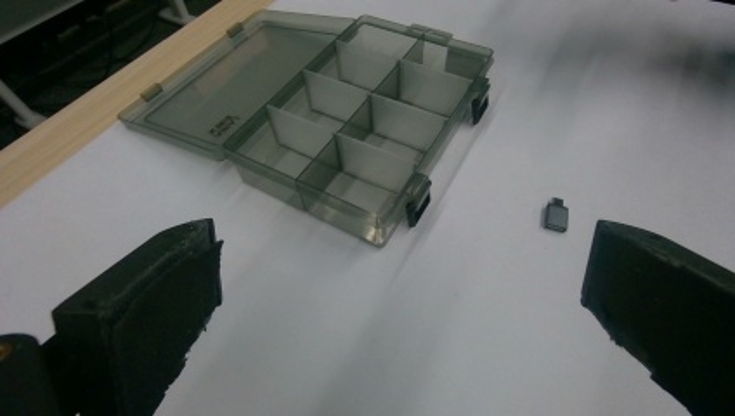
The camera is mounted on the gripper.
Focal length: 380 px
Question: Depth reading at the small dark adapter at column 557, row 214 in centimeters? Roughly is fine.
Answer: 26 cm

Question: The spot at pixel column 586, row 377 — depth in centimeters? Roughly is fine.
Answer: 21 cm

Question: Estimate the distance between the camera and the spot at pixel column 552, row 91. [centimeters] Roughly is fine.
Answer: 35 cm

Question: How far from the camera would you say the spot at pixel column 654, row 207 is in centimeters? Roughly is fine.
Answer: 27 cm

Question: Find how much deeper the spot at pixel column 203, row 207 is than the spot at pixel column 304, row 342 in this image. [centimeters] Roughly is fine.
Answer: 6 cm

